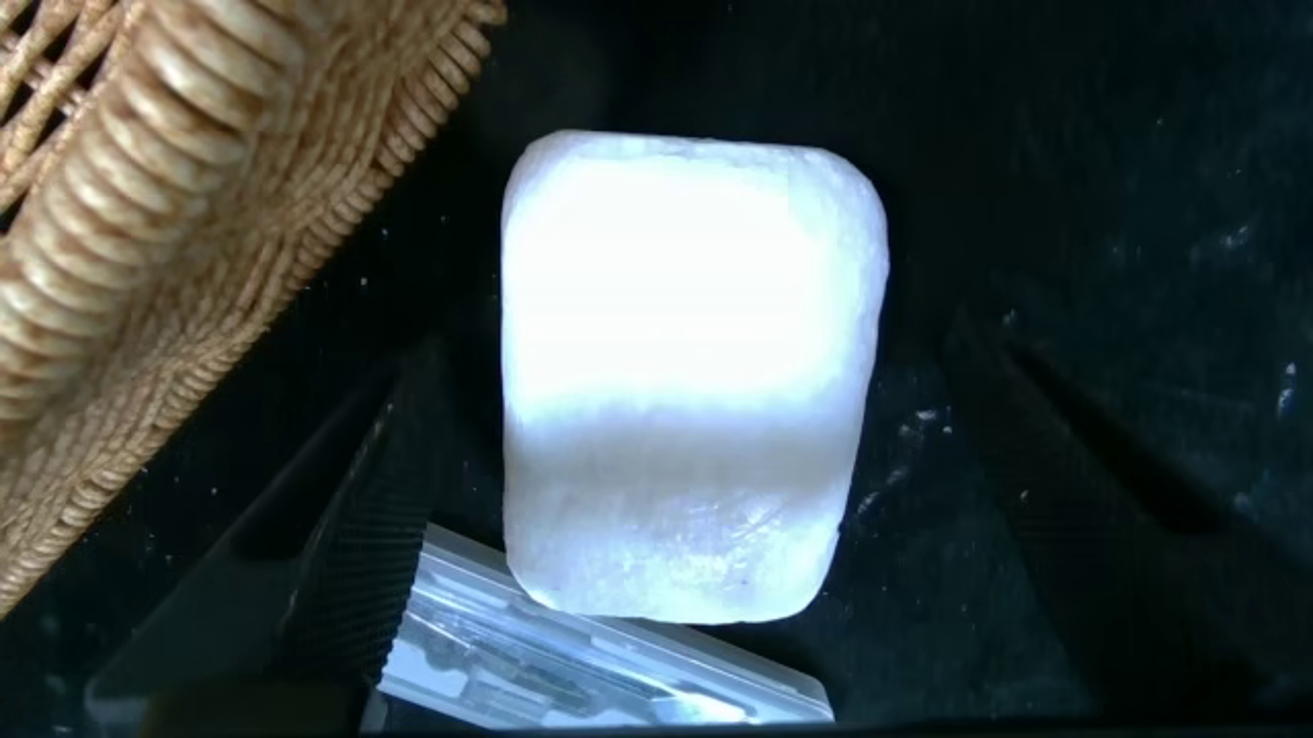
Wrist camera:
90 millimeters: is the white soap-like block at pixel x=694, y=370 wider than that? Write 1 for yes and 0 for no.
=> 0
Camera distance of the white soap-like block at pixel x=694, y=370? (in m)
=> 0.102
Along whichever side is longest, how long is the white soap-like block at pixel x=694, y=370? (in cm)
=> 8.2
